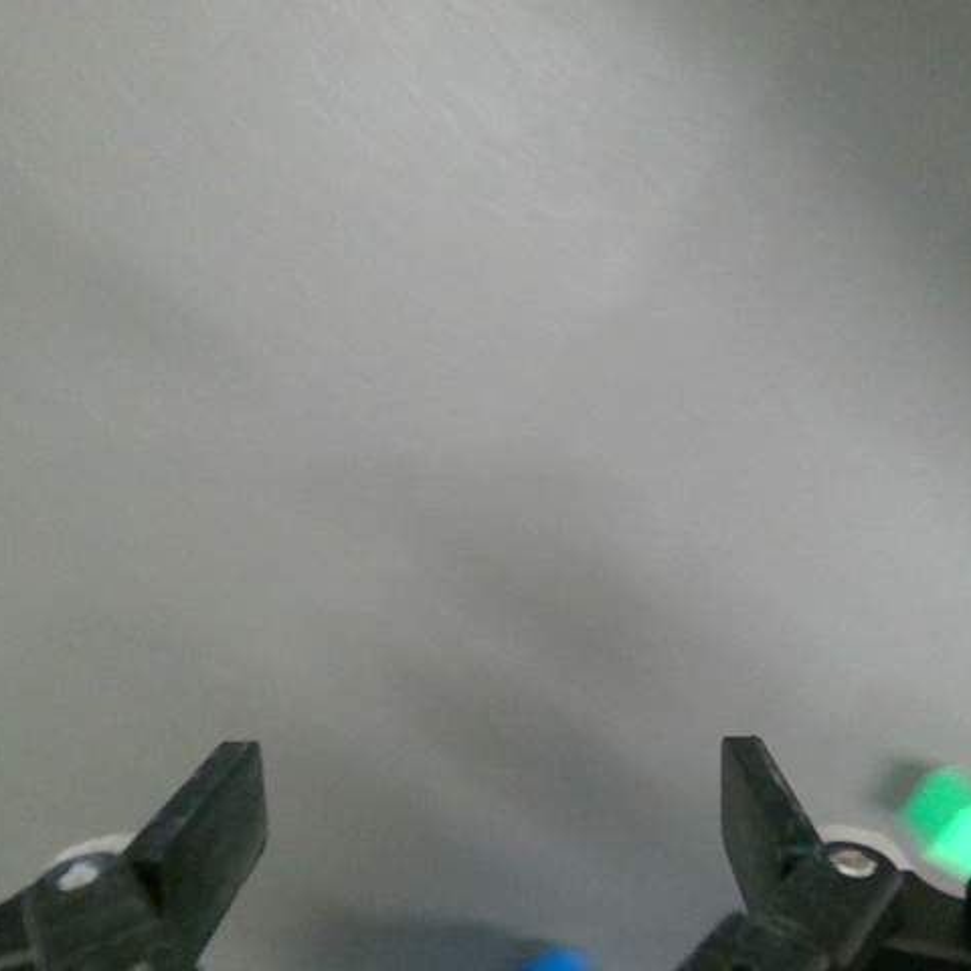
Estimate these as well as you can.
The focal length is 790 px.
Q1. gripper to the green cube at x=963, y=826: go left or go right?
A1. right

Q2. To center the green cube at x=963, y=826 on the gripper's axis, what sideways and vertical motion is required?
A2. 24.2 cm right, 14.5 cm down

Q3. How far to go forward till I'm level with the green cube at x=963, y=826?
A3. ~25.5 cm

